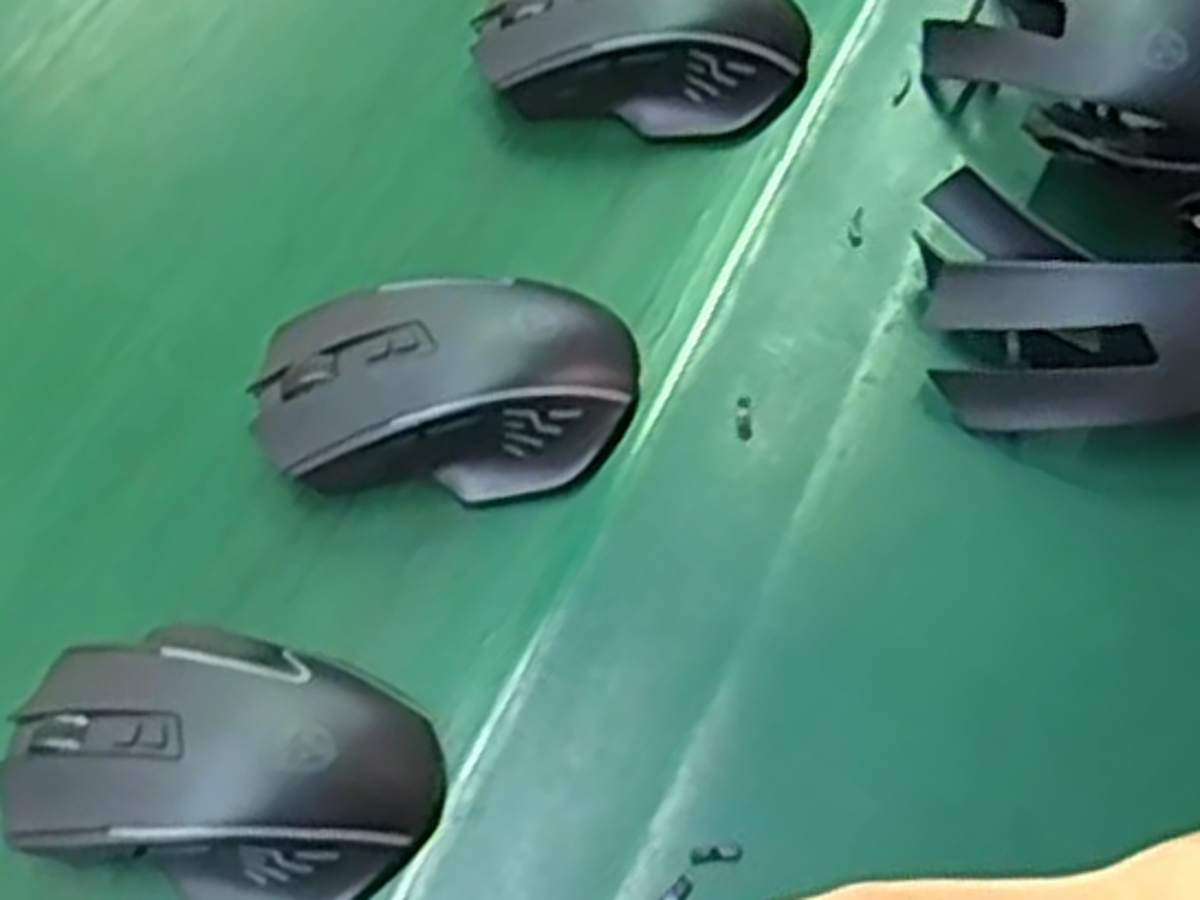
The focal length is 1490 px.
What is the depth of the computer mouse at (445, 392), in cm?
46.6
